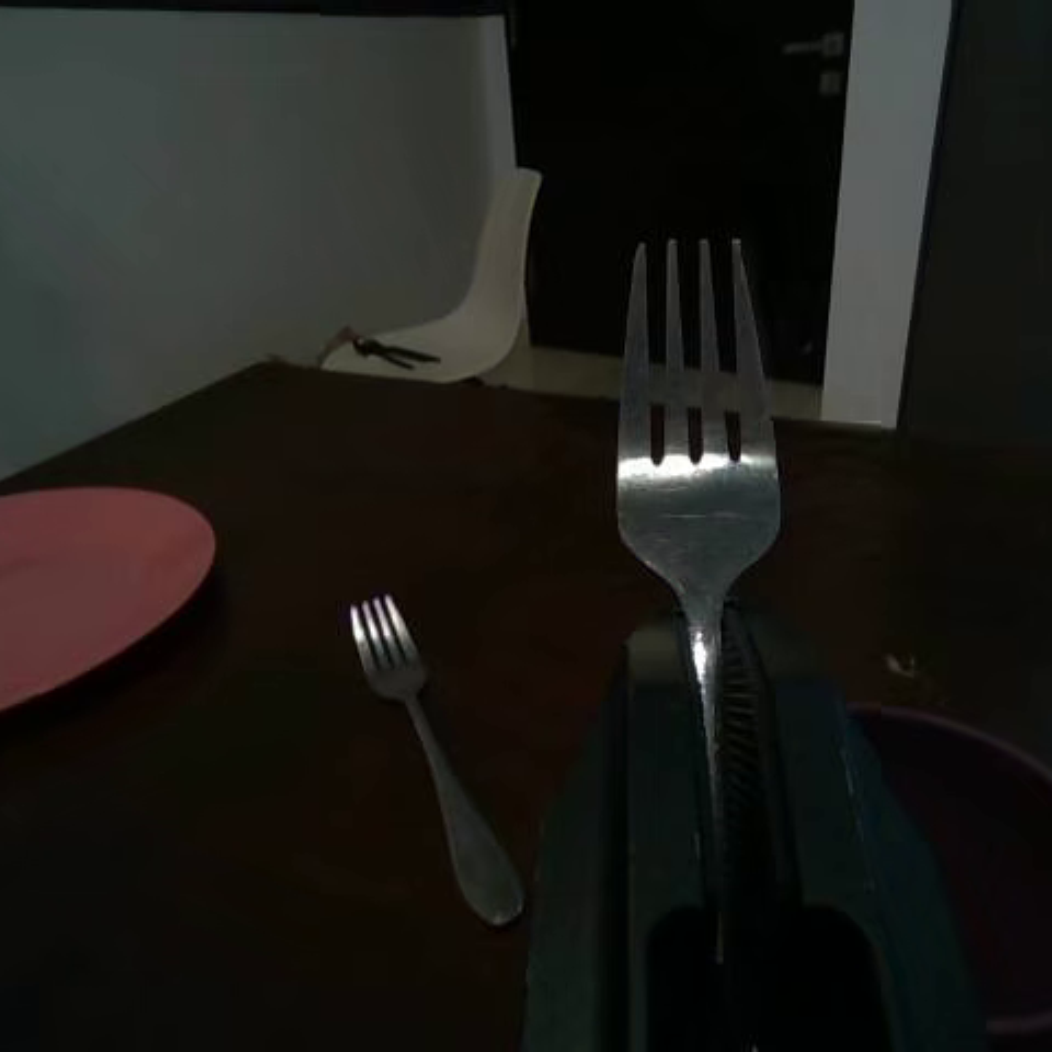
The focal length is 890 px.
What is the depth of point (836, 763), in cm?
7.5
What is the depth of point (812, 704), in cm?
8.1
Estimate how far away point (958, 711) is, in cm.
32.5
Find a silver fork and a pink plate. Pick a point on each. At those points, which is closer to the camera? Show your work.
Silver fork: at (700, 520), depth ~ 11.7 cm
Pink plate: at (27, 586), depth ~ 42.6 cm
Compare the depths: 11.7 < 42.6
Closer to the camera: silver fork
